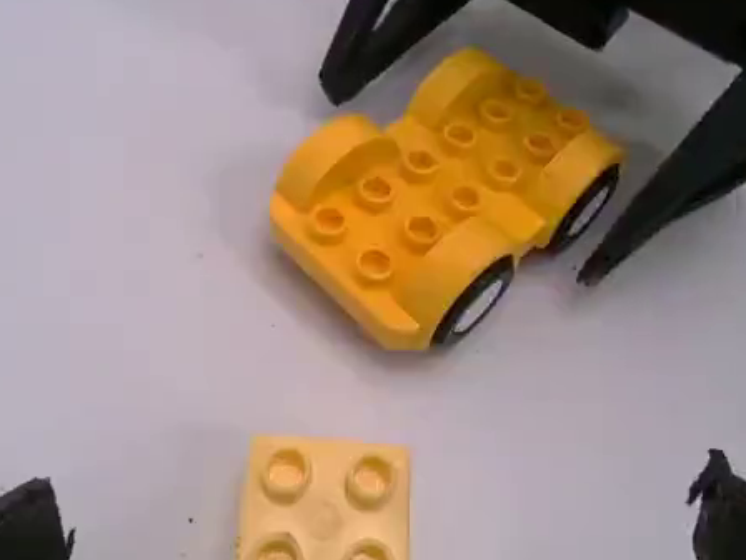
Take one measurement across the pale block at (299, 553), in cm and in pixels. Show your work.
True span ≈ 3.1 cm
Endpoints: (235, 553), (408, 553)
Apparent span = 408 − 235 = 173 px
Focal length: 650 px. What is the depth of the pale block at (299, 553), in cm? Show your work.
Distance = focal length × true span ÷ apparent span = 650 × 3.1 ÷ 173 = 11.6 cm
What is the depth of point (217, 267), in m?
0.173
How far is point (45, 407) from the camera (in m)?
0.146
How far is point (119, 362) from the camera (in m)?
0.155
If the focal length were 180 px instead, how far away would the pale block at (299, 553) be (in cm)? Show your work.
Distance = focal length × true span ÷ apparent span = 180 × 3.1 ÷ 173 = 3.2 cm
